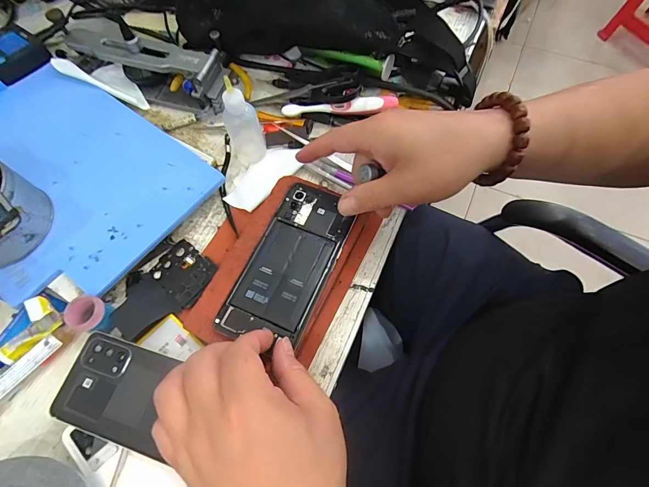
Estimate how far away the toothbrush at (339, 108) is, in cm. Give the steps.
Opposite edges: (281, 112), (399, 103)
True span across the view ≈ 13.8 cm
Span in pixels = √((399 − 281)² + (112 − 103)²) = 118 px
Focal length ≈ 350 px
Depth = focal length × true span / span in pixels = 350 × 13.8 / 118 = 40.9 cm
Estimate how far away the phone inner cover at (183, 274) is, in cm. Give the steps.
Opposite edges: (160, 256), (200, 296)
True span across the view ≈ 5.6 cm
Span in pixels = √((200 − 160)² + (296 − 256)²) = 57 px
Depth = focal length × true span / span in pixels = 350 × 5.6 / 57 = 34.4 cm
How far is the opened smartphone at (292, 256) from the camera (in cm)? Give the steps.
Opposite edges: (304, 184), (231, 338)
True span across the view ≈ 15.0 cm
Span in pixels = √((304 − 231)² + (338 − 184)²) = 170 px
Depth = focal length × true span / span in pixels = 350 × 15.0 / 170 = 30.9 cm
